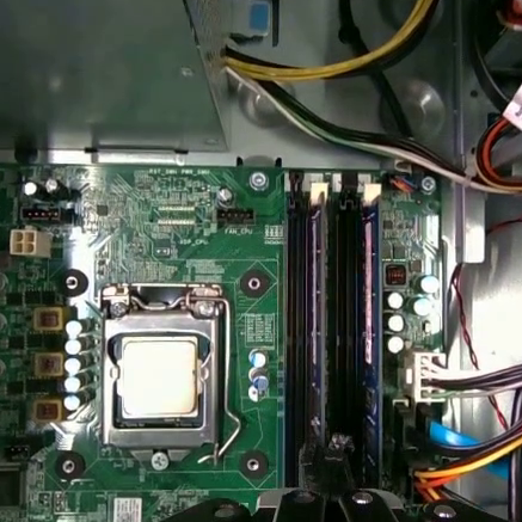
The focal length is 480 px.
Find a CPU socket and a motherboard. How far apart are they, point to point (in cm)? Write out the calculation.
CPU socket: at (165, 357), depth ≈ 19.1 cm
Motherboard: at (141, 336), depth ≈ 19.1 cm
Difference in the image plane ≈ 1.3 cm
Depth difference = 19.1 − 19.1 = 0.0 cm
Total distance = √(difference in the image plane² + depth difference²) = √(1.3² + 0.0²) = 1.3 cm
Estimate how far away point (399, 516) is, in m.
0.099
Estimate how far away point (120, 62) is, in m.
0.128
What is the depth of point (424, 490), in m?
0.171
